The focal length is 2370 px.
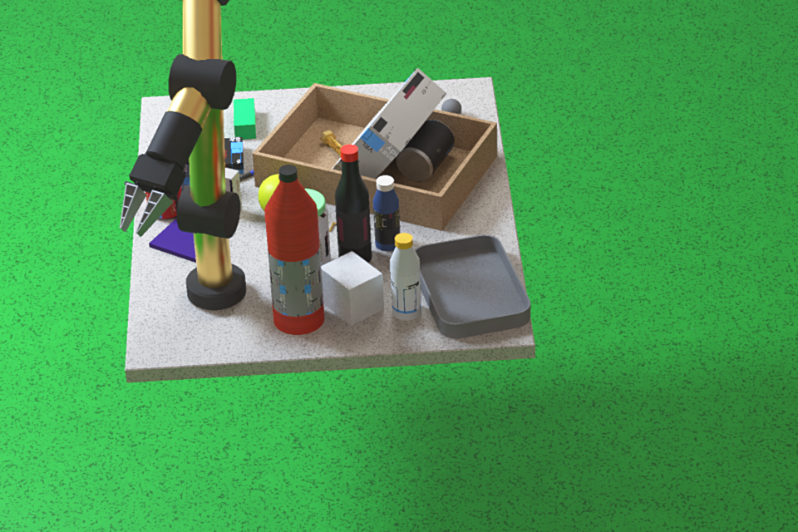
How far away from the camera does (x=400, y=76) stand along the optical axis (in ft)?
19.86

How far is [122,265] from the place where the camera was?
5.44 m

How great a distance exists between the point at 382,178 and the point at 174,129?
55.6 cm

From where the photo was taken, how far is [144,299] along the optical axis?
414.4 cm

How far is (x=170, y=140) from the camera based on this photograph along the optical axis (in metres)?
3.72

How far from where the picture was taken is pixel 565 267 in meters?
5.38

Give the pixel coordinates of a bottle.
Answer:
[405, 279]

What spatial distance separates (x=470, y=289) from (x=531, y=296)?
3.863 ft

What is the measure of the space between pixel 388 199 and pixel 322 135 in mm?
376

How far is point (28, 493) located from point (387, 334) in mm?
1126

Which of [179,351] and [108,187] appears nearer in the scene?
[179,351]

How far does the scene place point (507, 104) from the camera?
593.3 centimetres

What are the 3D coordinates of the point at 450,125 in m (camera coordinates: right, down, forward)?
(0.096, -0.265, 4.461)

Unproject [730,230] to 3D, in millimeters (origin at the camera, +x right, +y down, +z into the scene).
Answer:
(763, -81, 5468)

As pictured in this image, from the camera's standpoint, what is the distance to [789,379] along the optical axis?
503.0cm

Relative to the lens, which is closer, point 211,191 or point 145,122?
point 211,191

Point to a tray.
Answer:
(472,287)

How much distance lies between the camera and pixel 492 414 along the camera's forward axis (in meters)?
4.97

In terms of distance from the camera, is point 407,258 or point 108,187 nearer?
point 407,258
